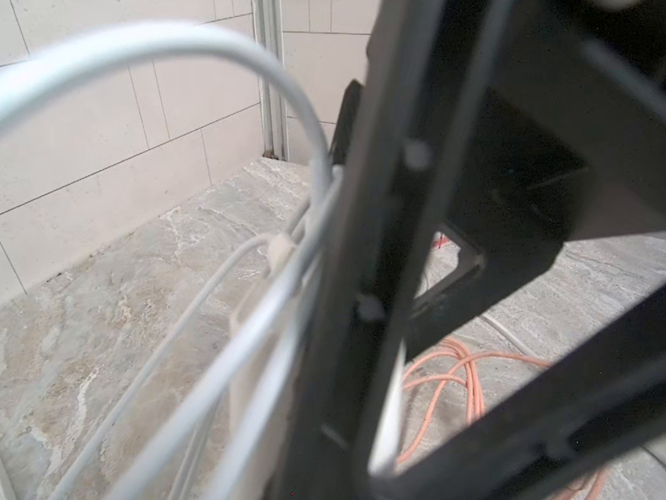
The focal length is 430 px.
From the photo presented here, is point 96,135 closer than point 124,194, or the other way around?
point 96,135

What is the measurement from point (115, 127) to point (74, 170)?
0.073 m

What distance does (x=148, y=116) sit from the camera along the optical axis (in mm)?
566

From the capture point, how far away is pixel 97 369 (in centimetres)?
34.7

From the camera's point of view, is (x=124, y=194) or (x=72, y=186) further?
(x=124, y=194)

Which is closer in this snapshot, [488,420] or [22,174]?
[488,420]

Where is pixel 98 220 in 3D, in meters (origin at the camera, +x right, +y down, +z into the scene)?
(-0.302, -0.034, 0.530)

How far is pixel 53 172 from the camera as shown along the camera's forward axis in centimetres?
47.2

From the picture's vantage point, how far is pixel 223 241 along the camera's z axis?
1.696 ft

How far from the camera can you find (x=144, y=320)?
0.399 meters

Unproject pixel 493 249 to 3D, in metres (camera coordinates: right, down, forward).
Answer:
(0.041, 0.001, 0.115)

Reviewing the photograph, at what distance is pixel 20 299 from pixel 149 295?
0.454 ft

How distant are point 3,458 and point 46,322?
0.476 ft

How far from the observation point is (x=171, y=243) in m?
0.514

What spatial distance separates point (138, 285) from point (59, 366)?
4.53 inches

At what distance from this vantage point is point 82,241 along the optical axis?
1.690ft

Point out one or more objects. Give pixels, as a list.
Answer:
- thin white USB cable (127, 43)

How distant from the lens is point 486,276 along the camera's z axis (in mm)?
115
